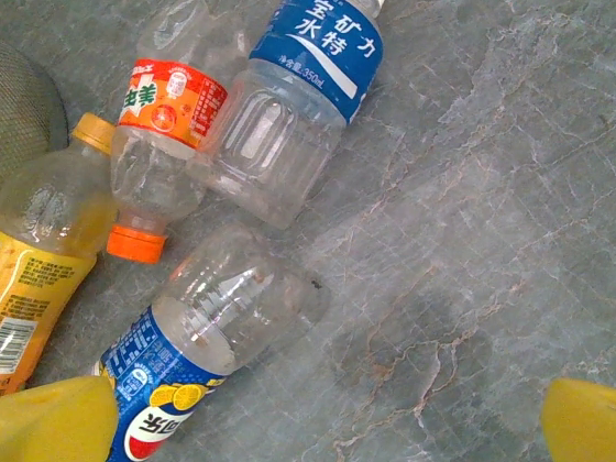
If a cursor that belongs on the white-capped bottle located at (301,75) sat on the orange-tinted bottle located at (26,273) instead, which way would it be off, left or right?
left
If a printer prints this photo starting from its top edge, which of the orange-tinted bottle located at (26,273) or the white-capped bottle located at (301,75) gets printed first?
the white-capped bottle
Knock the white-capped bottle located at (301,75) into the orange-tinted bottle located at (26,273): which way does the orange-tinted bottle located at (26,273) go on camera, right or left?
left
